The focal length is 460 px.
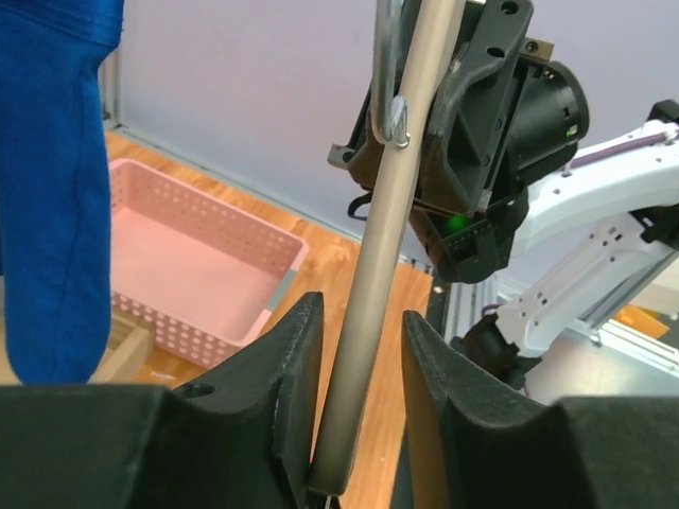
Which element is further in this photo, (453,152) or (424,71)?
(453,152)

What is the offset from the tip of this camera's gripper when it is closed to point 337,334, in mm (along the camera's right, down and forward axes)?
(-10, 95, 508)

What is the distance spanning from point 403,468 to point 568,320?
0.263m

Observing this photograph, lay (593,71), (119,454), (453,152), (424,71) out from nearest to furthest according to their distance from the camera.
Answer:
(119,454), (424,71), (453,152), (593,71)

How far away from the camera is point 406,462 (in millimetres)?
552

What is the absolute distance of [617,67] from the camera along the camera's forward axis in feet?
2.049

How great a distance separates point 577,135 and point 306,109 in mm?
586

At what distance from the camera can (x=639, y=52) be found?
0.608 meters

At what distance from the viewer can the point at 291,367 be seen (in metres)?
0.094

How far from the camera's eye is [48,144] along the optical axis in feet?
0.486

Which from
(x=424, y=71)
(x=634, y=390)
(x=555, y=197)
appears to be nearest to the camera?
(x=424, y=71)

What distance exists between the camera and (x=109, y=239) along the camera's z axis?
17.1 centimetres

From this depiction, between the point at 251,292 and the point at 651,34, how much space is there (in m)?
0.656

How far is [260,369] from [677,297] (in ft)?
7.353

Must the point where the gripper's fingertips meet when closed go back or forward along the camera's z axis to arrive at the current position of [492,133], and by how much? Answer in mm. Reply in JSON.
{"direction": "forward", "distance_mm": 48}

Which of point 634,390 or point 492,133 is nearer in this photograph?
point 492,133

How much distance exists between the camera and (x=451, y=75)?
0.501ft

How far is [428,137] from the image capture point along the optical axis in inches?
5.38

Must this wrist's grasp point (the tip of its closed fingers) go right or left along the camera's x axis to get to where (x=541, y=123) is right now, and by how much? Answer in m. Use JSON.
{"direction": "right", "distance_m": 0.116}

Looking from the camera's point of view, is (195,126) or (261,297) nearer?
(261,297)

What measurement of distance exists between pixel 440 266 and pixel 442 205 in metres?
0.150

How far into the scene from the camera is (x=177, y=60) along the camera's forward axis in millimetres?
818

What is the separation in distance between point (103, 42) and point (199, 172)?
0.725m

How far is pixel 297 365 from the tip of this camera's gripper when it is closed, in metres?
0.056

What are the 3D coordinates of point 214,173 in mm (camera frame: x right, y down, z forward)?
(-238, -156, 900)

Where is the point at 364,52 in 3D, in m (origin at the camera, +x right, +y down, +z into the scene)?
(0.040, -0.318, 0.722)

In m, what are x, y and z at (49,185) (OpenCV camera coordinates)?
(-0.094, -0.022, 0.154)
